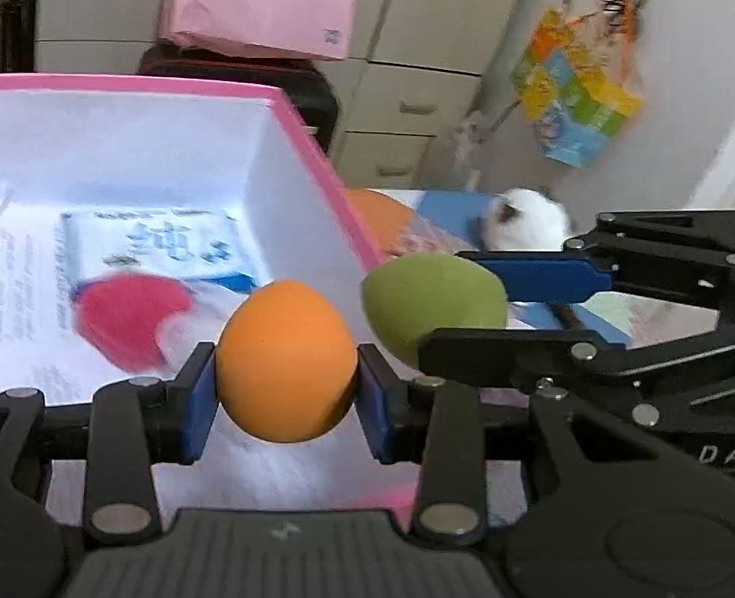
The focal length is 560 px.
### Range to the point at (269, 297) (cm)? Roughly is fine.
15

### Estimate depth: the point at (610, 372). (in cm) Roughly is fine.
13

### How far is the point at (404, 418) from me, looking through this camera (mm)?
114

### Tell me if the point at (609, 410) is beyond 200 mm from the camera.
no

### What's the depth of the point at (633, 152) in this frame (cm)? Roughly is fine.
93

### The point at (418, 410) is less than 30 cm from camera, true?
yes

